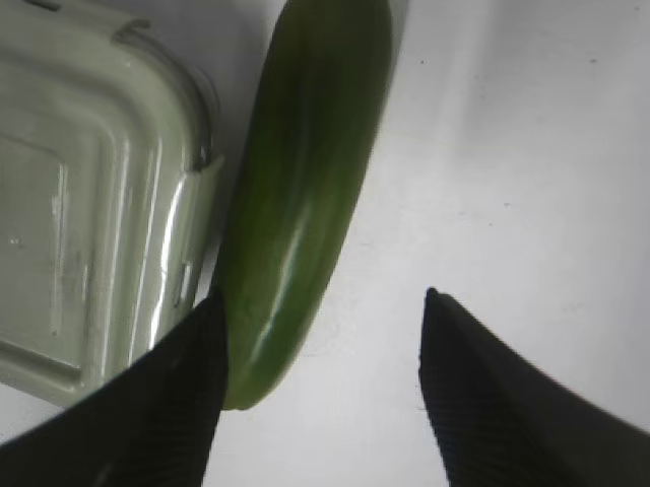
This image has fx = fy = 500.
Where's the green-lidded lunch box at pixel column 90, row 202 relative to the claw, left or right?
Left!
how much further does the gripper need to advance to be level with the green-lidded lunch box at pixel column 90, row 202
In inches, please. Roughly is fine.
2in forward.
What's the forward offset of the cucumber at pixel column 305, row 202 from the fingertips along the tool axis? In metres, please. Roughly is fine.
Estimated 0.05m.
